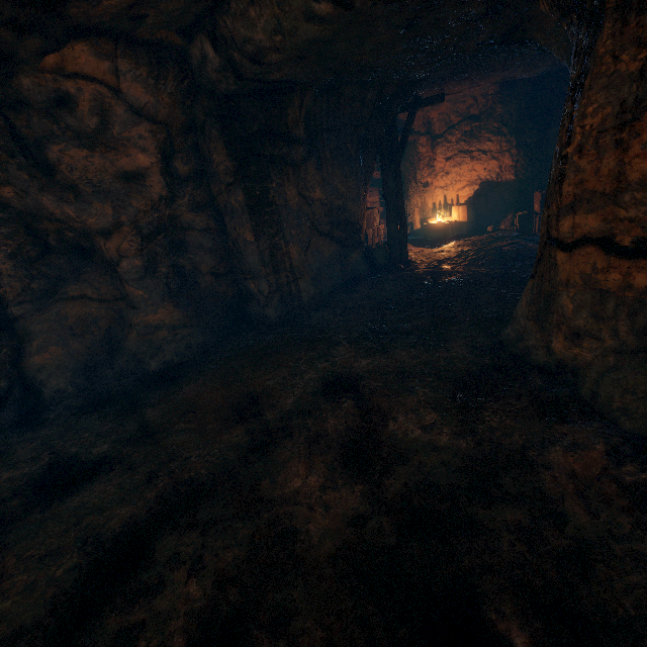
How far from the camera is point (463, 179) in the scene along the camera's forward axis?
12.5 m

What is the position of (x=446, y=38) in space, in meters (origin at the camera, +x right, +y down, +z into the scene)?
(2.04, -4.73, 5.38)

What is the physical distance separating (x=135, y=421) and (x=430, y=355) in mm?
4450

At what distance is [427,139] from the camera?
12.5 metres

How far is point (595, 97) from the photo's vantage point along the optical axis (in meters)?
2.76

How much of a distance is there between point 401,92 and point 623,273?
7022mm

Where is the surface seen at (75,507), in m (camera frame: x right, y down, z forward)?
(-2.56, 1.90, 3.34)

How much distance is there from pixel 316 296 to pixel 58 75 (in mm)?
5475

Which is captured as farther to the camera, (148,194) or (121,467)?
(148,194)

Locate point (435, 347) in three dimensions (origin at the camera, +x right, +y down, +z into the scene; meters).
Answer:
(1.76, 0.37, 5.09)

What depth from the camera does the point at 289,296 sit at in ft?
24.3

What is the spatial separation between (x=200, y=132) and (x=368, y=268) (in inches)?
229

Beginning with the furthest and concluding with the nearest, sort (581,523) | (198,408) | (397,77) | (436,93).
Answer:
(436,93) → (397,77) → (198,408) → (581,523)

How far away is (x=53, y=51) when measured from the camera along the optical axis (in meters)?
4.18

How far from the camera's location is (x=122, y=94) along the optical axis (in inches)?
196

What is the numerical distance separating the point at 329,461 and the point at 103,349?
548 cm

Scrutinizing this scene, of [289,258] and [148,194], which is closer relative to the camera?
[148,194]

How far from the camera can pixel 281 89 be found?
6.14 m

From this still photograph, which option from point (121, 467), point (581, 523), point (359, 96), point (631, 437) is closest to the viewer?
point (581, 523)

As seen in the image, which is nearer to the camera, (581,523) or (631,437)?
(581,523)

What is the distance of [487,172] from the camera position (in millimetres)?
11781

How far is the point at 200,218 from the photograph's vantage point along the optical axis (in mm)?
7160

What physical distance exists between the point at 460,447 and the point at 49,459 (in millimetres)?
5166
